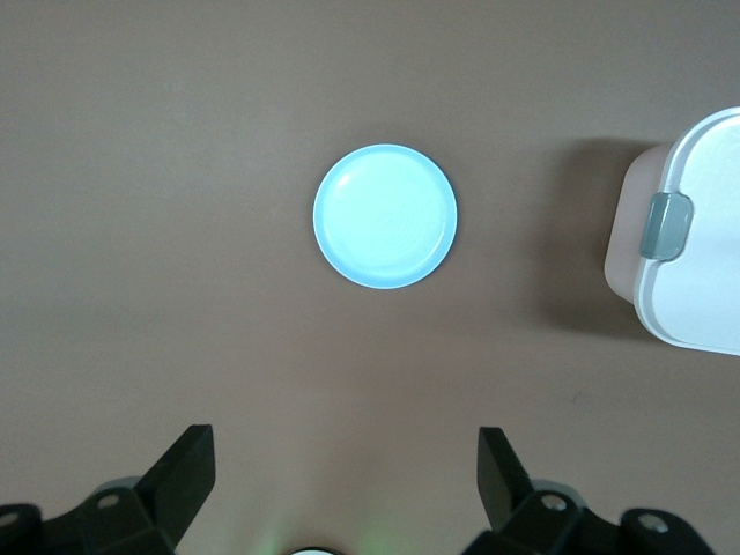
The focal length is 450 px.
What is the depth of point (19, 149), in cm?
60.0
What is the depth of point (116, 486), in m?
0.110
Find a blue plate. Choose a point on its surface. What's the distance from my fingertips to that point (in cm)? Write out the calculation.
Where the fingertips would meet: pixel (345, 451), depth ≈ 16.4 cm
Blue plate: pixel (384, 207), depth ≈ 58.5 cm
Ahead = object depth - fingertip depth = 58.5 - 16.4 = 42.1 cm
Right of the fingertips ≈ 2.4 cm
Down from the fingertips ≈ -16.0 cm
Straight-line distance = √(ahead² + right² + down²) = √(42.1² + 2.4² + (-16.0)²) = 45.1 cm
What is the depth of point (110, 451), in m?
0.689
